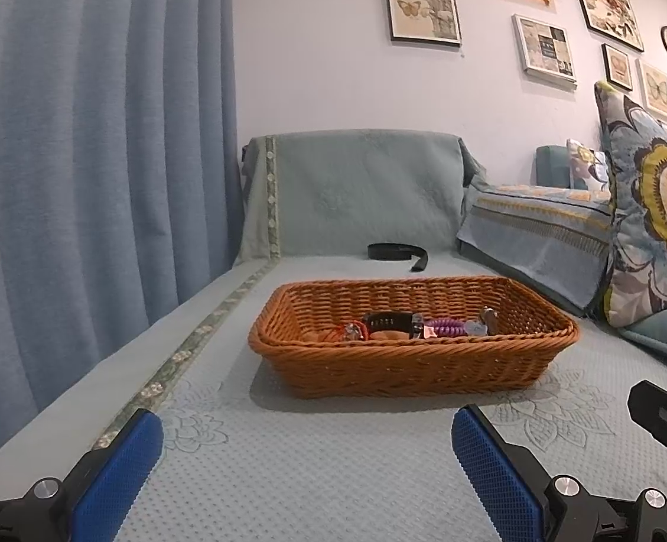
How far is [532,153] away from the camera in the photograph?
136.5cm

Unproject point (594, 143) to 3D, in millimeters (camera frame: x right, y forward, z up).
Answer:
(1255, 1337, 643)

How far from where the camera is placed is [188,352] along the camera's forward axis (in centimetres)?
41.1

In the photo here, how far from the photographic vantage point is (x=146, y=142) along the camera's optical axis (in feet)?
2.228

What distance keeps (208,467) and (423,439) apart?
0.155 metres

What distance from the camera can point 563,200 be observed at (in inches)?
26.79

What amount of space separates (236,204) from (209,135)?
28.9 centimetres

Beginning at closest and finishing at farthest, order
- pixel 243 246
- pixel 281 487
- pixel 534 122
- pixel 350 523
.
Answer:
pixel 350 523 → pixel 281 487 → pixel 243 246 → pixel 534 122

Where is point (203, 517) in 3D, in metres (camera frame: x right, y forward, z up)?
(-0.074, 0.165, -0.142)

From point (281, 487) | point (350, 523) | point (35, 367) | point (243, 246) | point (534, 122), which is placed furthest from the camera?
point (534, 122)

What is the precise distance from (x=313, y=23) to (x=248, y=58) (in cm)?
30.8

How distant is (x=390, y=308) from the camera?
0.431 m

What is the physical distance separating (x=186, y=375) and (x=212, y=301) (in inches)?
13.31

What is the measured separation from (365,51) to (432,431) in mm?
1463

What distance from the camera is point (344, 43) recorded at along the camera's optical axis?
128.7 cm

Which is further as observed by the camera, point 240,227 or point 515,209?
point 240,227

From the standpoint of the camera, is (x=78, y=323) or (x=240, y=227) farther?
(x=240, y=227)

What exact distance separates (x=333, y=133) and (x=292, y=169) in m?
0.201

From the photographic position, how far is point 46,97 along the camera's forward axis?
35.8 centimetres

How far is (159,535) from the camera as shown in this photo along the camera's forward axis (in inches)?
5.79

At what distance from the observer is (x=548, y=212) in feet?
2.311

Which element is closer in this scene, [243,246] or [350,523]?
[350,523]

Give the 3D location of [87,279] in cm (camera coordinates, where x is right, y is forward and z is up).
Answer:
(-43.6, 54.0, -0.5)
